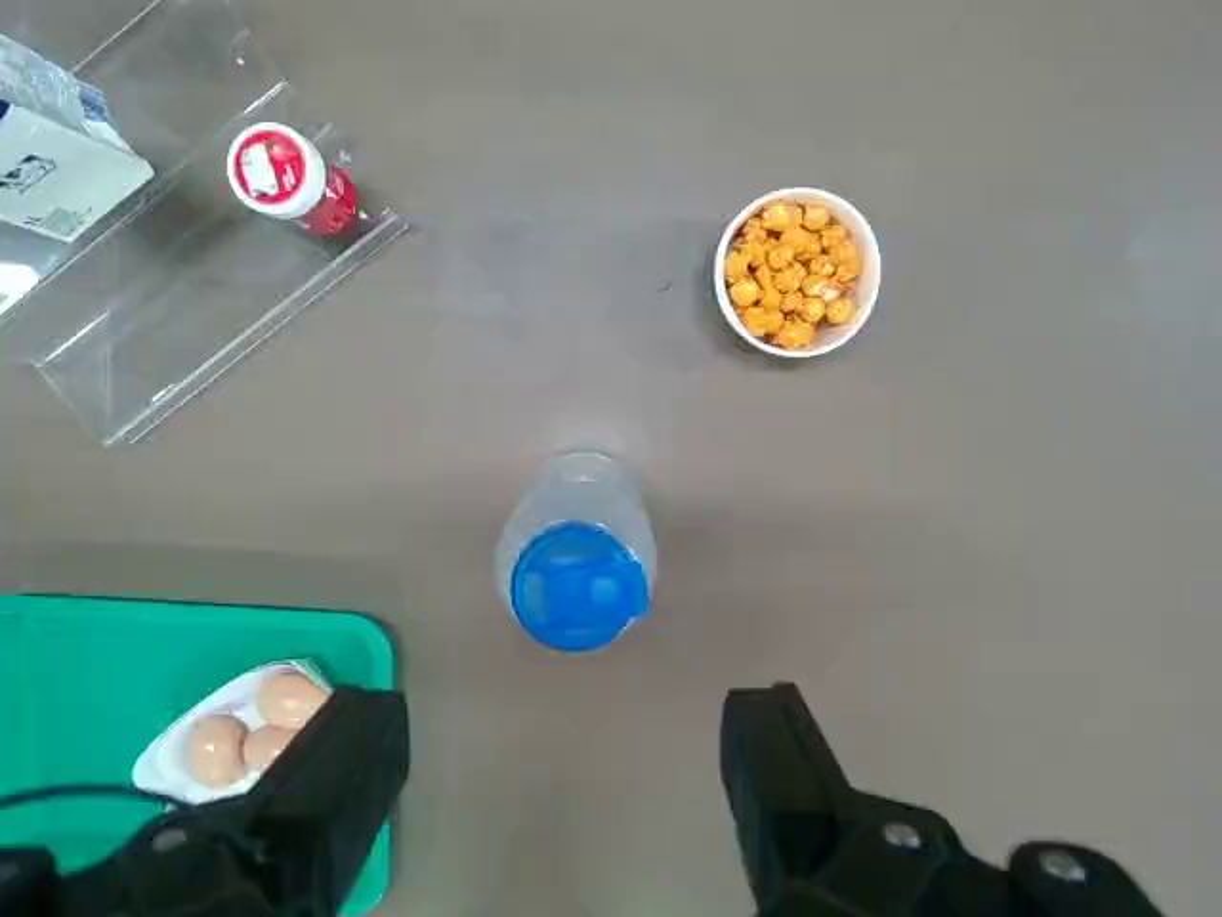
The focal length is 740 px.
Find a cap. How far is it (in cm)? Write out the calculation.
Pixel: (579, 587)
Edges: (531, 634), (621, 544)
Apparent size = sqrt((621 - 531)^2 + (634 - 544)^2) = 127 px
Actual size: about 6.3 cm
Distance = focal length * actual size / apparent size = 740 * 6.3 / 127 = 36.7 cm
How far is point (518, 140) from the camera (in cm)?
56.2
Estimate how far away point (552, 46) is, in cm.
55.3
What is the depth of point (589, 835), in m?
0.644
